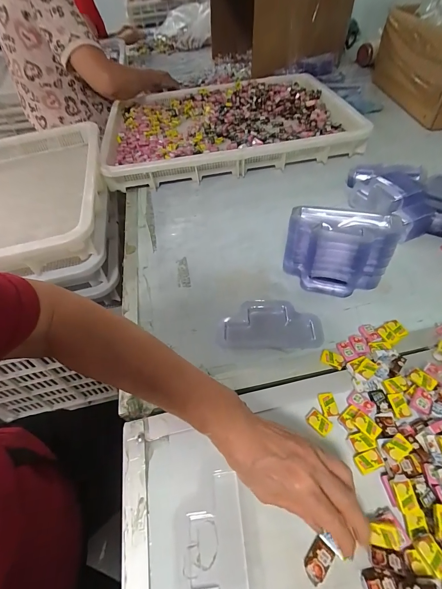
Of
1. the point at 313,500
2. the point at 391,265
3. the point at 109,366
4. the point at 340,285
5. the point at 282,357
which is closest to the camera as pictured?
the point at 313,500

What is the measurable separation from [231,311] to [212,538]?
0.843 feet

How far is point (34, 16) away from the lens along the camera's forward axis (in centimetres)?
72.2

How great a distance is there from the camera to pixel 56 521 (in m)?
0.335

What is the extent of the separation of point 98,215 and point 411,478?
25.69 inches

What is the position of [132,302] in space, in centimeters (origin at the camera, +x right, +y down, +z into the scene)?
(-14.3, 1.4, 47.3)

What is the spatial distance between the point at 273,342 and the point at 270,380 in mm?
51

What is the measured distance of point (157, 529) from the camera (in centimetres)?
28.3

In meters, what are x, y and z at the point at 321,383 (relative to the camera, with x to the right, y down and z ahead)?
(0.123, 0.109, 0.358)

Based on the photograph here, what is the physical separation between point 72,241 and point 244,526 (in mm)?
458

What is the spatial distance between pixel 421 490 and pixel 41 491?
0.397m

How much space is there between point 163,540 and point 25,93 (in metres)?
1.163

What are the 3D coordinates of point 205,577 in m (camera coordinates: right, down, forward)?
(-0.014, 0.250, 0.258)

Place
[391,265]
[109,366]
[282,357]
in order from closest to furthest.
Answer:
[109,366] → [282,357] → [391,265]

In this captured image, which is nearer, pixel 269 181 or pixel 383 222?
pixel 383 222

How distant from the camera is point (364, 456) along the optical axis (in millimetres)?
300

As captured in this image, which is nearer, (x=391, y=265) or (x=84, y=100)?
(x=391, y=265)

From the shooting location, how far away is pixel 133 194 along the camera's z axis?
2.262 ft

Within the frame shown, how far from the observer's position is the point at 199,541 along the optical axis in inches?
10.78

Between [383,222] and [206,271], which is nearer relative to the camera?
[383,222]

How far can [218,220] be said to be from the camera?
58.4 cm

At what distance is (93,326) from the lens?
0.903ft

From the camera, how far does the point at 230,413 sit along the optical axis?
0.272 meters
